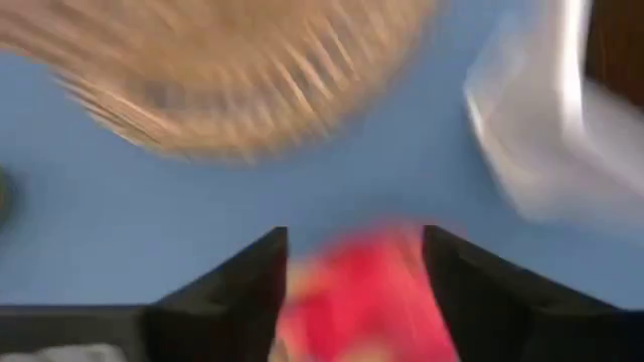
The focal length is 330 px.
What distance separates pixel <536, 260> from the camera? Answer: about 21.2 centimeters
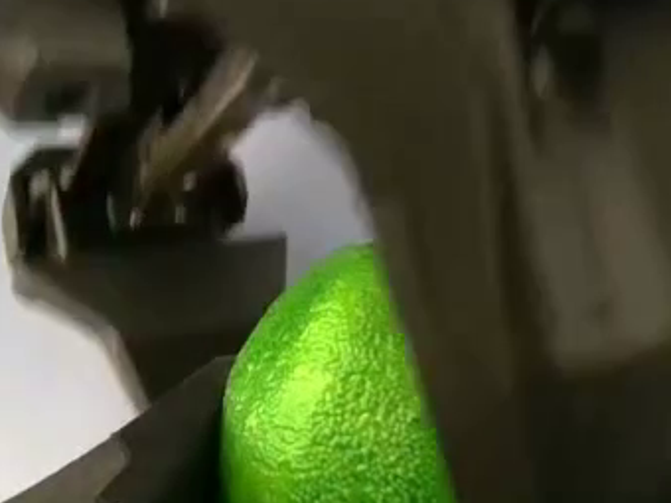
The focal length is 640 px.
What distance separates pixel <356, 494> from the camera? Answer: about 6.8 centimeters
